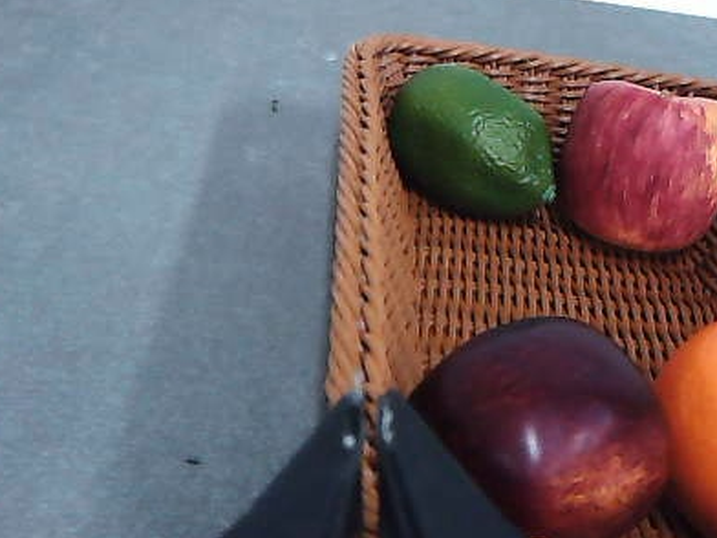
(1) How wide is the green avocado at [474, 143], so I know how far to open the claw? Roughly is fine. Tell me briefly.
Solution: Maybe 6 centimeters.
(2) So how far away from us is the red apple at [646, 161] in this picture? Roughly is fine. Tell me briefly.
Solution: 33 centimeters from the camera.
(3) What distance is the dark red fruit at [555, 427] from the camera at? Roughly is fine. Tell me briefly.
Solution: About 20 centimeters.
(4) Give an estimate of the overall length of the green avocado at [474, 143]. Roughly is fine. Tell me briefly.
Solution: It's about 8 centimeters long.
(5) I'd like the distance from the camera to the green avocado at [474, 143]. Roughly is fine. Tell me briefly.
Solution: Depth: 35 centimeters.
